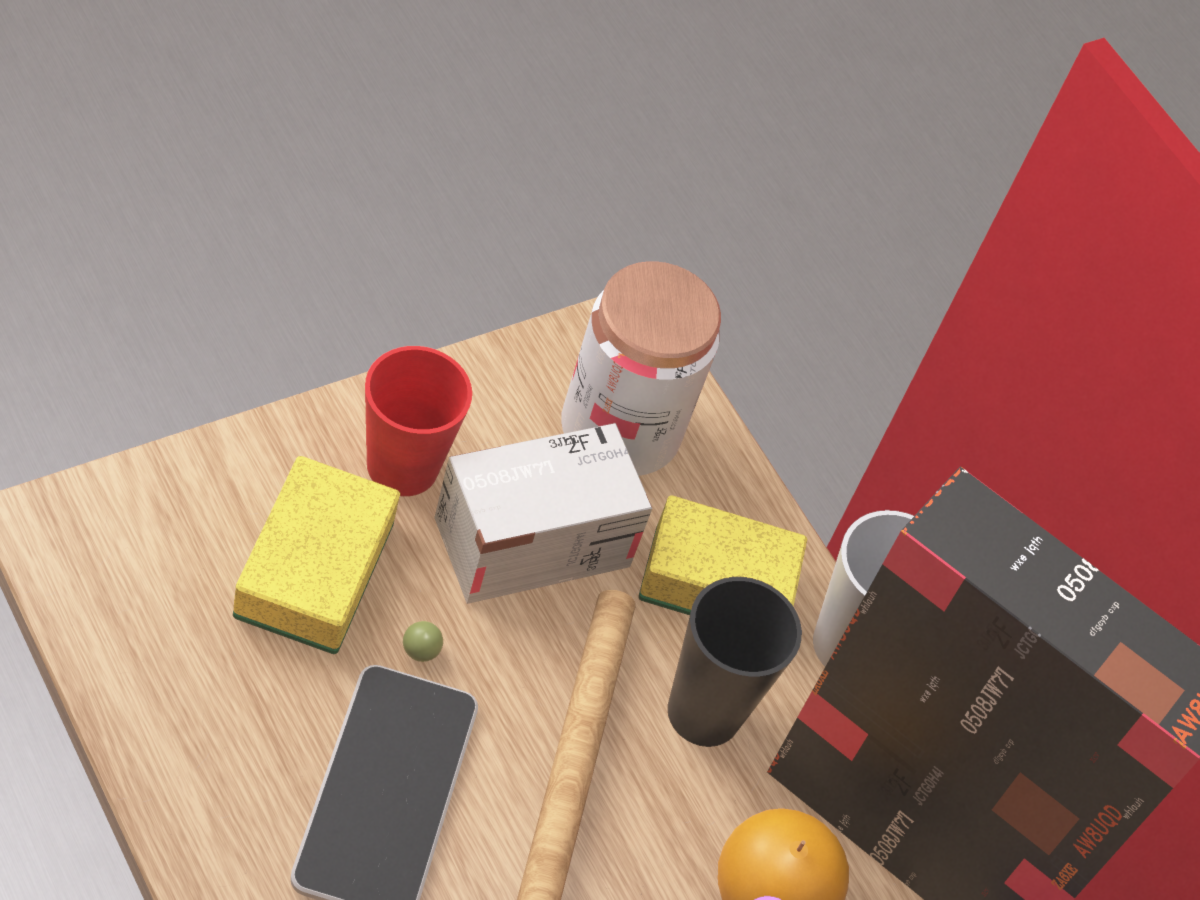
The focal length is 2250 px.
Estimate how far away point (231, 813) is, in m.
1.318
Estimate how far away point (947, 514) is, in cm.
118.2
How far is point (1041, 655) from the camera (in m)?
1.158
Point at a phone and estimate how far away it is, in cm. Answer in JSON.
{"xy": [385, 789], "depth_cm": 133.7}
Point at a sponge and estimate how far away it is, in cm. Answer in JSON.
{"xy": [715, 553], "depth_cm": 143.9}
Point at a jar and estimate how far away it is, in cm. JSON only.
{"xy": [645, 360], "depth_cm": 140.3}
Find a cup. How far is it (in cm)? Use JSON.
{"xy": [738, 640], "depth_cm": 138.8}
